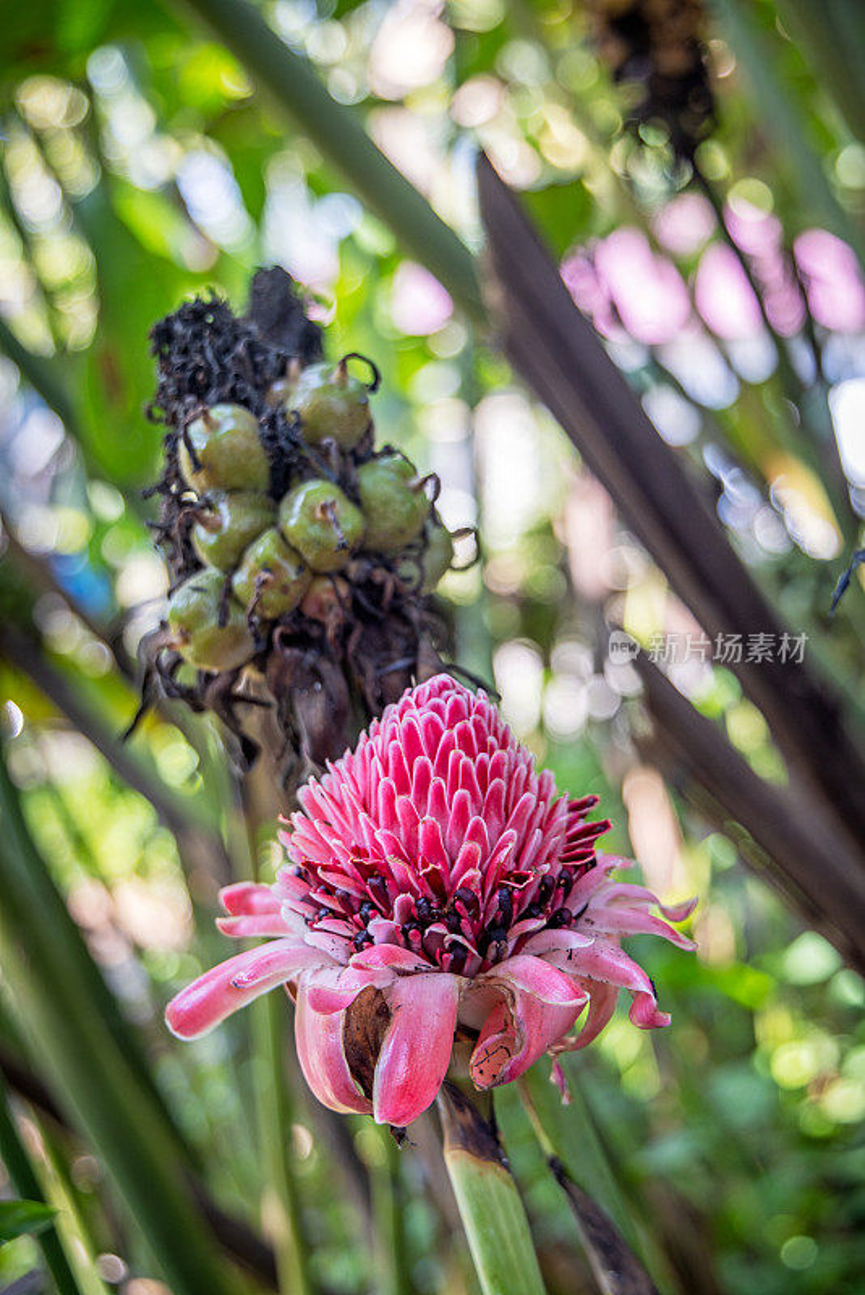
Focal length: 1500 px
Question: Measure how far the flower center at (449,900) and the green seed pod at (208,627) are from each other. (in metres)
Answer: Straight line: 0.113m.

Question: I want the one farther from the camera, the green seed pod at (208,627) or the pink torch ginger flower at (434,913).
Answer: The green seed pod is farther.

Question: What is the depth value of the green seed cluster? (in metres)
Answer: It's 0.411m away.

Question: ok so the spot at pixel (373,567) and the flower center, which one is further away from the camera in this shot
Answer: I'd go with the spot at pixel (373,567).

